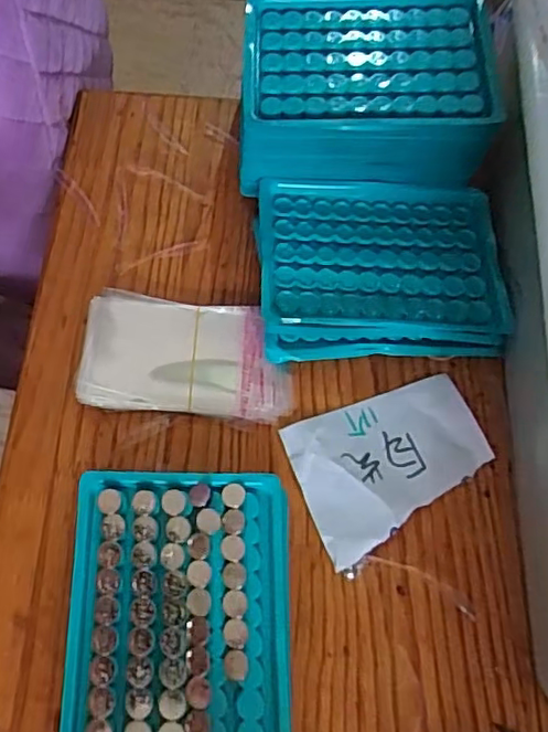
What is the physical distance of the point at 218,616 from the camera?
295mm

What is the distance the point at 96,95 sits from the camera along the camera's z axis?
41.6cm

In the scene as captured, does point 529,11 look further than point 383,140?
No

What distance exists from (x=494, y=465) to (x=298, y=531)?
10.6 cm

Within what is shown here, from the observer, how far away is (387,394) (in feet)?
1.19

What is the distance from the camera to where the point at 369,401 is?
14.23 inches

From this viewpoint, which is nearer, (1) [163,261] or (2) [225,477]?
(2) [225,477]

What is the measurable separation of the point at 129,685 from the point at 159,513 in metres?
0.07

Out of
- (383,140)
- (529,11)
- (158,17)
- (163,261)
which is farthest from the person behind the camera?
(158,17)

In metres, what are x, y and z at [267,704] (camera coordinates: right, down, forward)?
(-0.005, 0.141, 0.291)

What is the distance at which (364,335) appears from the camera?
358mm

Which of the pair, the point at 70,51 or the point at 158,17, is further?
the point at 158,17

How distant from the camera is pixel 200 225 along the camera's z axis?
38.6cm

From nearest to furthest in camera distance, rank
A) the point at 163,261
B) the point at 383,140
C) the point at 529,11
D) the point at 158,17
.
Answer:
1. the point at 529,11
2. the point at 383,140
3. the point at 163,261
4. the point at 158,17

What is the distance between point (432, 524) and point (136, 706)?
162 millimetres

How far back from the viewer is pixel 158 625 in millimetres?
291

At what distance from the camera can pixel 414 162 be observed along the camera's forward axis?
1.189ft

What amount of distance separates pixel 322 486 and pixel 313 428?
0.03m

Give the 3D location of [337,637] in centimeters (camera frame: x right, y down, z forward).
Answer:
(2.7, 12.3, 32.0)

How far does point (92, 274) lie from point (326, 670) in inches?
9.26

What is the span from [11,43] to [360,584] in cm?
32.1

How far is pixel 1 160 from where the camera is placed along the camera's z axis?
0.36m

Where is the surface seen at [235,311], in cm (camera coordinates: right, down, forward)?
(-2.2, -3.1, 36.4)
